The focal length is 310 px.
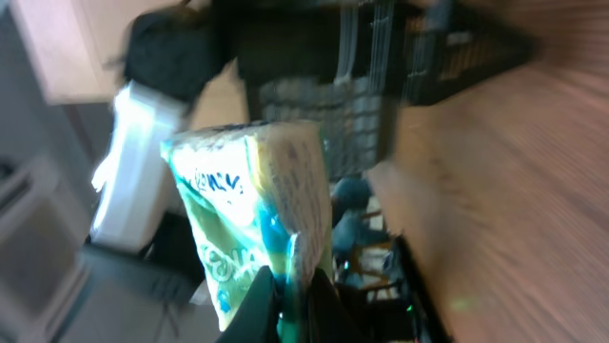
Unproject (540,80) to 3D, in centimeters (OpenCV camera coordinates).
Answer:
(17.4, -6.5, 22.2)

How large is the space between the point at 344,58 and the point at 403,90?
0.053 metres

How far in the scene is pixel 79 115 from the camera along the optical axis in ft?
11.041

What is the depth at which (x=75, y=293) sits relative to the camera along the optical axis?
310.9cm

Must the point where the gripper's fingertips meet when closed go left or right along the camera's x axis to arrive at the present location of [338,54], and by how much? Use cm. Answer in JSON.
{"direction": "right", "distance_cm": 2.8}

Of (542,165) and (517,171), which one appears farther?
(517,171)

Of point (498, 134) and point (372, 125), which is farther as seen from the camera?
point (372, 125)

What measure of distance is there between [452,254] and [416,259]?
4.41 inches

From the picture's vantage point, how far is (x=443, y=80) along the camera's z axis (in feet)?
0.673

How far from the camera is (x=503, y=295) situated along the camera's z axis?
0.909ft

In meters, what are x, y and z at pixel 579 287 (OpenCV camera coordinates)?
(0.185, 0.078, 0.204)

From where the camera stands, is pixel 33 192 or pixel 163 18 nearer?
pixel 163 18

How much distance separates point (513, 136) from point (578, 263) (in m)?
0.103

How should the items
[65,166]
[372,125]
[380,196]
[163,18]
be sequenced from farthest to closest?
[65,166] → [380,196] → [372,125] → [163,18]

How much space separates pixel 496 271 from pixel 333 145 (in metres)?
0.346

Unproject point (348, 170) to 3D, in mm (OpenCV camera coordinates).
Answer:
(94, 0, 619)

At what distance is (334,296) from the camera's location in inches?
2.88

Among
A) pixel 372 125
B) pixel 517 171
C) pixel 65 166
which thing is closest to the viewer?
pixel 517 171

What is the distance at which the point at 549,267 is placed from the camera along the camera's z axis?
22.6 cm

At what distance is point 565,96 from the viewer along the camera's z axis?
0.204m

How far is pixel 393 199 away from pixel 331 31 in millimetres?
386

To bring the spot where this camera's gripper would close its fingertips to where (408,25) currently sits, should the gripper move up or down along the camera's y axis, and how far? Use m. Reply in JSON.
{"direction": "up", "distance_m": 0.128}

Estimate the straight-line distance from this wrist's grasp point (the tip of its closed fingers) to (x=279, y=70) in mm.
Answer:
185

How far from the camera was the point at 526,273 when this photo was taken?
9.77 inches

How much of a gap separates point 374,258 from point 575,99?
0.451m

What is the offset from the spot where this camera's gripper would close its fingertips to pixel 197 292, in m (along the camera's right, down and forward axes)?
(-0.118, 0.103, 0.253)

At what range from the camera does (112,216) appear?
30.5cm
